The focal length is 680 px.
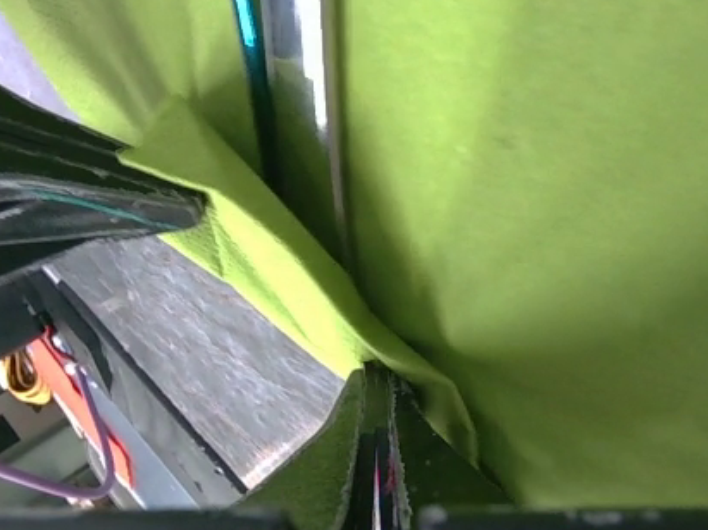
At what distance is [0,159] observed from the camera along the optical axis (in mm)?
141

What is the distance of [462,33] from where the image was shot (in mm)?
87

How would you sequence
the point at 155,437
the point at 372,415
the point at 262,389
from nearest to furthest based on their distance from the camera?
1. the point at 372,415
2. the point at 262,389
3. the point at 155,437

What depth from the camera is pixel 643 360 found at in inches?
3.53

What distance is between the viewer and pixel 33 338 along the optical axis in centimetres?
48.7

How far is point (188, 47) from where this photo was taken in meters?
0.144

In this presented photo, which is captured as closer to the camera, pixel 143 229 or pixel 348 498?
pixel 348 498

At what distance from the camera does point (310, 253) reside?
133 millimetres

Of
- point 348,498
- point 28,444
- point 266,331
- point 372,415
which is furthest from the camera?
point 28,444

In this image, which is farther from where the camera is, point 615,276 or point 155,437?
point 155,437

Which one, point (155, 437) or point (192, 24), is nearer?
point (192, 24)

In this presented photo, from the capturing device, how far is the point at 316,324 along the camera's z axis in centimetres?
15.0

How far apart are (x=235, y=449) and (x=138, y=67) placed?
19.6 centimetres

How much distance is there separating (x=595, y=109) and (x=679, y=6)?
0.015 m

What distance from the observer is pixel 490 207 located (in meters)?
0.099

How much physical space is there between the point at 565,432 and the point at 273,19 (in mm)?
84

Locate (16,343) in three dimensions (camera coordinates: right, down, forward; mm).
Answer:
(-235, 55, 478)

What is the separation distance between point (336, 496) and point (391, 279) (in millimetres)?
55

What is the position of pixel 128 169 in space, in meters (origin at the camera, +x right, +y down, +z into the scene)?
(-0.052, -0.022, 0.160)

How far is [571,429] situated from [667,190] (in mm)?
49

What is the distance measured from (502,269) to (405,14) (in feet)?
0.130

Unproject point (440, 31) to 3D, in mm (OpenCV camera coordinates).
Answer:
(12, -31, 90)

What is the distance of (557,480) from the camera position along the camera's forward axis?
119 millimetres
